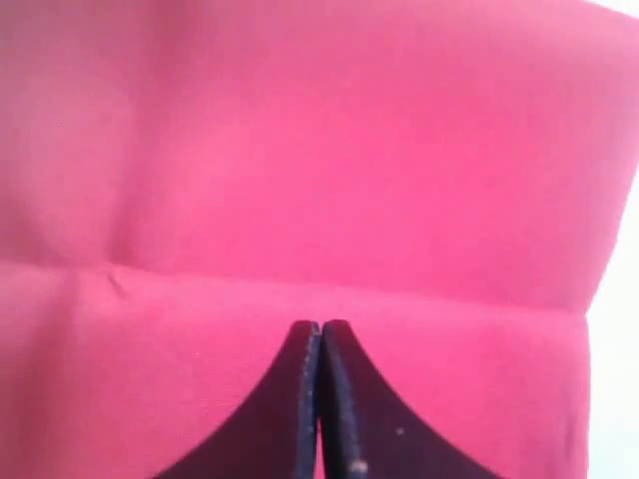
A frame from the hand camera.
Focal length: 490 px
Query: Tell me the distance from the camera to point [371, 408]. Reply in plain English.
Result: Looking through the camera, point [371, 408] is about 79 millimetres away.
Query: how far away is point [239, 422] from the camera in this shot
Reply in plain English.
Result: As far as I can tell, point [239, 422] is 74 millimetres from the camera.
Query: I need to know: is point [283, 400] nearer the camera than point [178, 223] is? Return a boolean.
Result: true
Query: Point [108, 191] nearer to the lens than point [415, 431]? Return a boolean.
Result: false
Query: How far is it from point [178, 223] over to point [108, 191]? Reply in plain English.
Result: The distance of point [178, 223] from point [108, 191] is about 24 millimetres.
